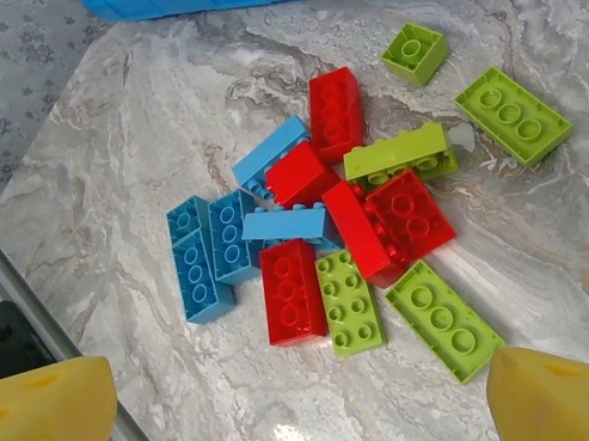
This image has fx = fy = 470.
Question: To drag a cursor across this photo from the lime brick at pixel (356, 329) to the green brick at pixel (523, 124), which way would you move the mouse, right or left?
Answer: Right.

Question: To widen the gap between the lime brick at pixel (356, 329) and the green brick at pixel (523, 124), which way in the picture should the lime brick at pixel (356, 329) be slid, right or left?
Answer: Left.

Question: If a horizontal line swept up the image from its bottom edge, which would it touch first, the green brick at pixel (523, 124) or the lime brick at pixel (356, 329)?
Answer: The lime brick.

